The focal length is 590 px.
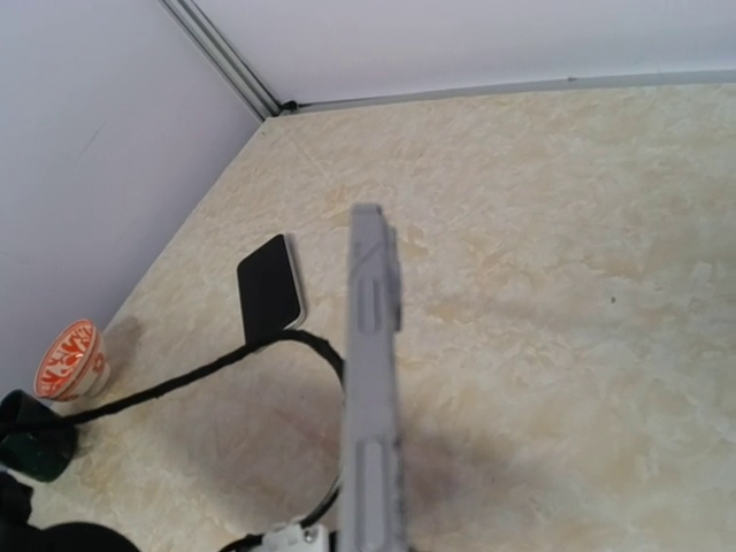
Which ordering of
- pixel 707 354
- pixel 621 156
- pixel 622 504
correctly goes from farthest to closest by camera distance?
pixel 621 156 → pixel 707 354 → pixel 622 504

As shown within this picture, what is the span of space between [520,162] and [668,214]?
161 mm

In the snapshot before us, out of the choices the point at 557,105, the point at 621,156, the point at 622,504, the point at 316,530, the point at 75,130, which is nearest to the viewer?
the point at 316,530

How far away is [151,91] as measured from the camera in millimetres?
843

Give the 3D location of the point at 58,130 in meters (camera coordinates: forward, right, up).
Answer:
(0.754, -0.426, 0.204)

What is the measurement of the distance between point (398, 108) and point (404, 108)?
1.1cm

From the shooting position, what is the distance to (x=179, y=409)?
58.2 centimetres

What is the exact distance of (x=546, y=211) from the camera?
1.568ft

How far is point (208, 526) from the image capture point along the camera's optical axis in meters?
0.46

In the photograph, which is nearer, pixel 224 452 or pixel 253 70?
pixel 224 452

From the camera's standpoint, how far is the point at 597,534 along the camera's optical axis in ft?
0.99

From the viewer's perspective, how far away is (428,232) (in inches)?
21.37

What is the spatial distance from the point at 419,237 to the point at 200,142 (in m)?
0.52

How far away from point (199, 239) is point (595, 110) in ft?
1.76

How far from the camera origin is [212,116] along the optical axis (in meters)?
0.92

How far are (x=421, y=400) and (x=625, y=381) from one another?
148 mm

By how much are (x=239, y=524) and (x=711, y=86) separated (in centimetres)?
54.6

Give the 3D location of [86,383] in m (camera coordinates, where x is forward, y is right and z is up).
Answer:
(0.665, -0.334, -0.130)

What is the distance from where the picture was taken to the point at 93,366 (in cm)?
66.6

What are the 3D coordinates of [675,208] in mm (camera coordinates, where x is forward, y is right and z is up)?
(406, 234, 51)

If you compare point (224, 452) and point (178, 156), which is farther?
point (178, 156)

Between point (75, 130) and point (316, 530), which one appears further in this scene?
point (75, 130)

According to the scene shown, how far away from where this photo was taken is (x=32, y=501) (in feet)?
2.08
